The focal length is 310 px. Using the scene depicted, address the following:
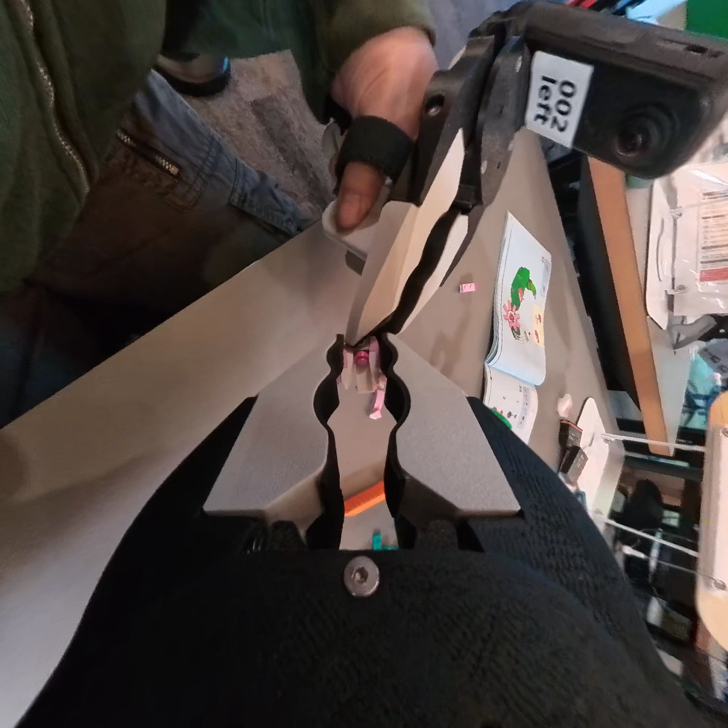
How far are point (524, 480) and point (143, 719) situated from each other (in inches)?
2.89

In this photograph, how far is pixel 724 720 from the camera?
3.268ft

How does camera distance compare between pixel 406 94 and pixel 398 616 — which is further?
pixel 406 94

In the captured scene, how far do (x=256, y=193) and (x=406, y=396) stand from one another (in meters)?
0.285

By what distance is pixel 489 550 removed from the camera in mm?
57

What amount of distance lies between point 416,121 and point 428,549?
17.8 centimetres

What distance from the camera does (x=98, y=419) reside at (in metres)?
0.156

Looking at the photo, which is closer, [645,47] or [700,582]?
[645,47]

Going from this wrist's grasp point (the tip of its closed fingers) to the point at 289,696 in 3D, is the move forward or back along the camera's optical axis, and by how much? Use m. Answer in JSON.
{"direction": "back", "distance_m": 0.114}

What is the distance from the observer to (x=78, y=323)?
0.265 m

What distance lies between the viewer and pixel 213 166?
0.865 feet

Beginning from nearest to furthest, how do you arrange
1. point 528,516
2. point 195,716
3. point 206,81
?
point 195,716 → point 528,516 → point 206,81

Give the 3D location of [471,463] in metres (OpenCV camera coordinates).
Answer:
(0.026, 0.024, 0.074)

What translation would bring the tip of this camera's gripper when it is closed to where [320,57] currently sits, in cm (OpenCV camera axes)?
(-2.3, -15.5, 1.5)

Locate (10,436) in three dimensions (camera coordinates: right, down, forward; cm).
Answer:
(-16.0, 3.3, 13.8)

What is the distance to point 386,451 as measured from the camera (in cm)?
27.2

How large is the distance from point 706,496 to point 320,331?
567mm

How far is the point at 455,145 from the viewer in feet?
0.432

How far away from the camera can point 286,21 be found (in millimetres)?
169

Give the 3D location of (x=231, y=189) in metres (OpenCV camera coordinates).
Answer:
(-0.119, -0.157, 0.274)

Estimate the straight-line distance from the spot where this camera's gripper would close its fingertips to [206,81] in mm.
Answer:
983

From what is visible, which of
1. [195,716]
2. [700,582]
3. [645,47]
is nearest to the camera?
[195,716]

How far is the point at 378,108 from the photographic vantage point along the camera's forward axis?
150 mm

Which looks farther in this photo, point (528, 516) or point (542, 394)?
point (542, 394)

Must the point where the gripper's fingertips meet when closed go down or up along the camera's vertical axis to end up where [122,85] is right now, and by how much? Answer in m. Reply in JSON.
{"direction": "up", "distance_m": 0.134}

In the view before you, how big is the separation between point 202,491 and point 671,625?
99.49 inches

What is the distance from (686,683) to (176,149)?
2.031m
